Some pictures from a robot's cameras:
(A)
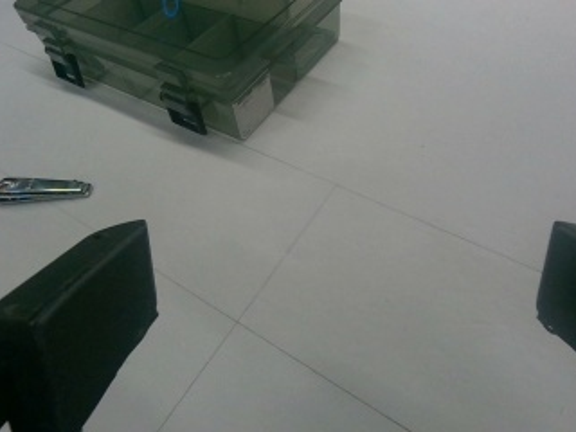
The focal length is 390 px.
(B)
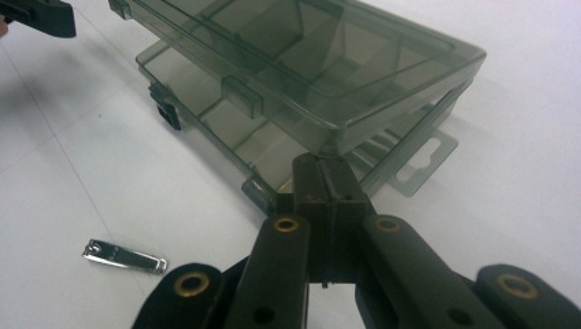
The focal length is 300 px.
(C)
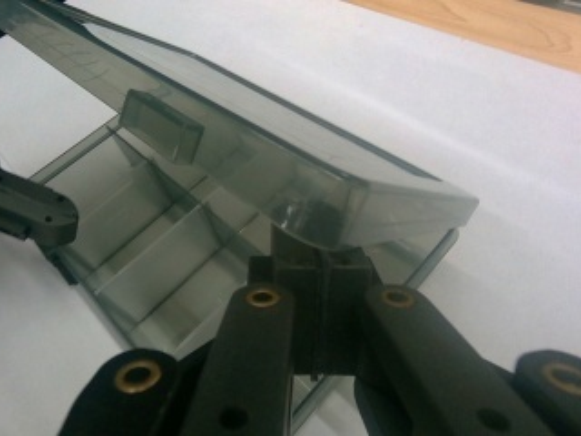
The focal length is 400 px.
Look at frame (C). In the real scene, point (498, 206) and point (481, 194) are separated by 1 cm, point to point.
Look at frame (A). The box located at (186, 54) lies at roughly 22 cm from the camera.
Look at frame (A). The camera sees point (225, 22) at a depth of 26 cm.
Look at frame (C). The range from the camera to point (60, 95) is 33 cm.
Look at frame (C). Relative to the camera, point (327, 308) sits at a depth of 8 cm.
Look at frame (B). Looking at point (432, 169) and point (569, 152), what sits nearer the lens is point (432, 169).
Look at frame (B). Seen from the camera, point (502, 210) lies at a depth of 16 cm.
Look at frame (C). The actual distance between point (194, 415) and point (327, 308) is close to 4 cm.
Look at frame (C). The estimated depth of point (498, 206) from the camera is 22 cm.
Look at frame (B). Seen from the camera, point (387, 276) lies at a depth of 6 cm.
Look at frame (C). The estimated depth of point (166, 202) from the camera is 24 cm.
